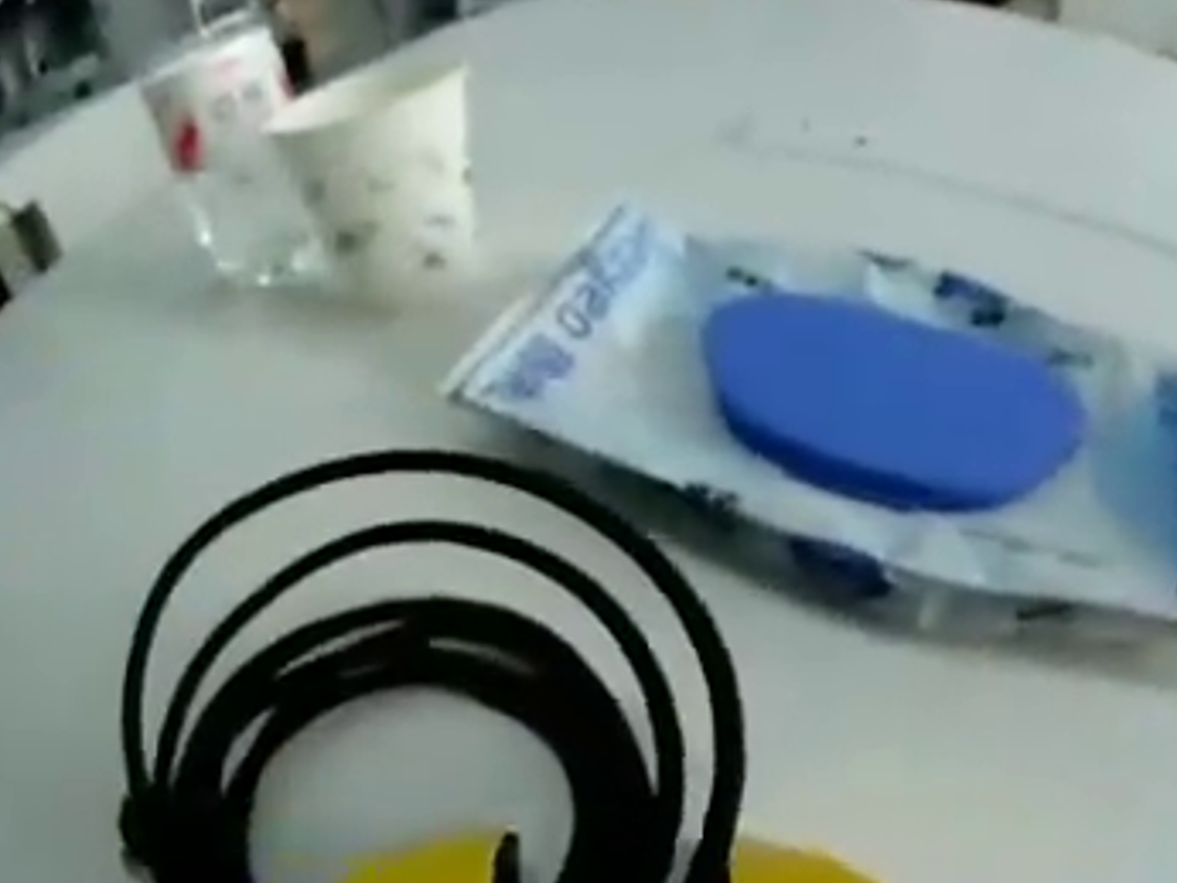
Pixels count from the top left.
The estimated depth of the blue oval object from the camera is 6.8 inches.
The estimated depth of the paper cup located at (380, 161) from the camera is 7.7 inches.
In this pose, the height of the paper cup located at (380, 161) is 3.0 inches.
